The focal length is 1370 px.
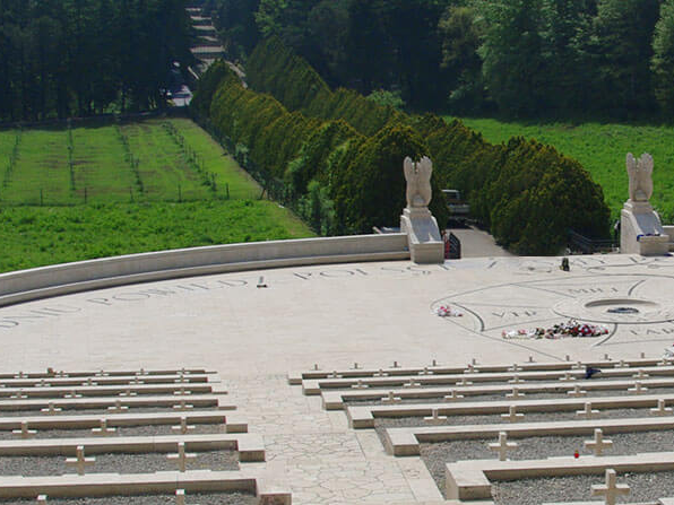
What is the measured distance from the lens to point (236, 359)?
1139 inches

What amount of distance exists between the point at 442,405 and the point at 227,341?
12516mm

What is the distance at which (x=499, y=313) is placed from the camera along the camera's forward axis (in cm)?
3412

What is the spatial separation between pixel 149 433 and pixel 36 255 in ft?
92.6

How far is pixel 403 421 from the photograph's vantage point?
18426 mm

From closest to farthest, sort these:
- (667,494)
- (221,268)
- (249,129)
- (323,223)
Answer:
(667,494) < (221,268) < (323,223) < (249,129)

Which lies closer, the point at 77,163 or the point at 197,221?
the point at 197,221

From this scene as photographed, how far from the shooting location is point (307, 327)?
3238 centimetres

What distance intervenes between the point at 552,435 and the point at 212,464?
4051mm

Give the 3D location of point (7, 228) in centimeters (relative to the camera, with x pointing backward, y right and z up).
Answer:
(-5277, -1222, 92)

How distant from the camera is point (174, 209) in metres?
56.8

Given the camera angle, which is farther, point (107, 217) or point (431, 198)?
point (107, 217)

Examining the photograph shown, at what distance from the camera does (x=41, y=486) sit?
1382 centimetres

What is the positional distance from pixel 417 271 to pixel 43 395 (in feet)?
62.0

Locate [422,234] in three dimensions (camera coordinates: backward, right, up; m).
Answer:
(-41.67, 2.63, 0.56)

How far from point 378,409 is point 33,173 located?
59.3 m

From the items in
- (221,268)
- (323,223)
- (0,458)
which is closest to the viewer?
(0,458)

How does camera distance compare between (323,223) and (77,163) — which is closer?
(323,223)

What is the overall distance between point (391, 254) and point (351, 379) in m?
18.5

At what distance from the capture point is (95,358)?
99.6 feet

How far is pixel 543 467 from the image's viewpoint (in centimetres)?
1416

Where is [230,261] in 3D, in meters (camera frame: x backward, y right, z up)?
(-40.86, -3.08, -0.25)

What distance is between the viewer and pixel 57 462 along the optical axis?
1593 cm
